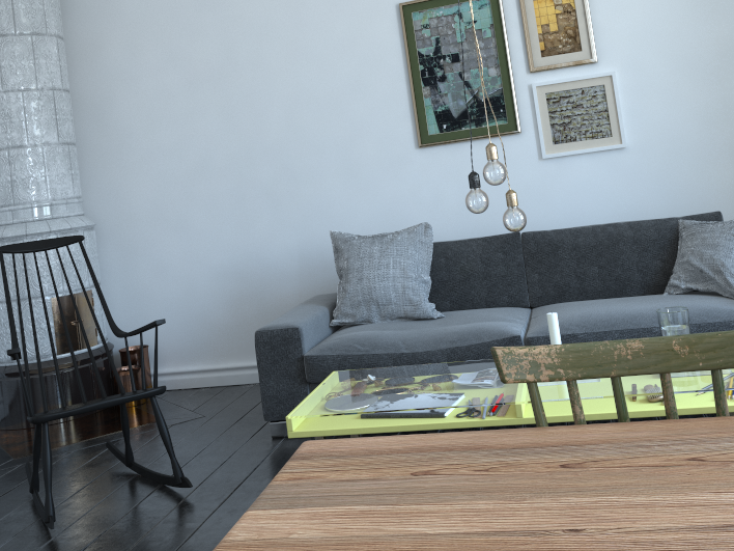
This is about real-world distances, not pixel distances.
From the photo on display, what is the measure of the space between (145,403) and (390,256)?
5.70ft

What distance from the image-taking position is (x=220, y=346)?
5434mm

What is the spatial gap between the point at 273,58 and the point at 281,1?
0.33 meters

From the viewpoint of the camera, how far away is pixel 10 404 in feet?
16.3

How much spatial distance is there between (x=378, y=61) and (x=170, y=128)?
1317 millimetres

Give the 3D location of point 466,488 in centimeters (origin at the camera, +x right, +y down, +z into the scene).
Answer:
(12, 25, 114)

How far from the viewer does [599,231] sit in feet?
14.9

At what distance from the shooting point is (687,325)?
3004mm

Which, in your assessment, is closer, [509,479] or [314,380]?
[509,479]

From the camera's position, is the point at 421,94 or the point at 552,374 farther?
the point at 421,94

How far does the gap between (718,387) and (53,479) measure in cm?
329

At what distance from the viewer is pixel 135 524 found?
3.33 m

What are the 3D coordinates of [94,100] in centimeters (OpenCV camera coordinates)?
(-166, -105, 541)

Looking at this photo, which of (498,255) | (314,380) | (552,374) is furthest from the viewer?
(498,255)

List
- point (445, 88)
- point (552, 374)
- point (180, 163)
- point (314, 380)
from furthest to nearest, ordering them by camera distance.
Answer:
point (180, 163)
point (445, 88)
point (314, 380)
point (552, 374)

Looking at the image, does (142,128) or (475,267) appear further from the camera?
(142,128)

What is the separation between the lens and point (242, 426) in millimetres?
4472

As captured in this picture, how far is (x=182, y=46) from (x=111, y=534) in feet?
9.82

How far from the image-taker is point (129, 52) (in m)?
5.32

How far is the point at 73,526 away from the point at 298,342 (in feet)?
3.92

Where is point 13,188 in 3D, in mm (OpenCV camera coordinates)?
(-1939, -468, 4916)

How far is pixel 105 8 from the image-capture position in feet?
17.5

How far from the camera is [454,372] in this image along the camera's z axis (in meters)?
11.6
